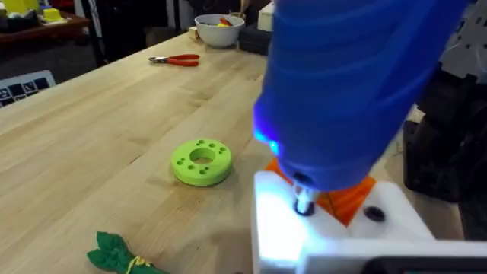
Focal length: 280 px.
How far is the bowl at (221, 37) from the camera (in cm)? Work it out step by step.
True size ≈ 12.2 cm
Opposite edges: (198, 30), (239, 30)
Size in the image = 239 - 198 = 41 px
Distance = focal length * true size / size in the image = 280 * 12.2 / 41 = 83.3 cm
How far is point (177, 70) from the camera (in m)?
0.709
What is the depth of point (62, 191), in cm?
36.8
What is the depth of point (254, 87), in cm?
64.9
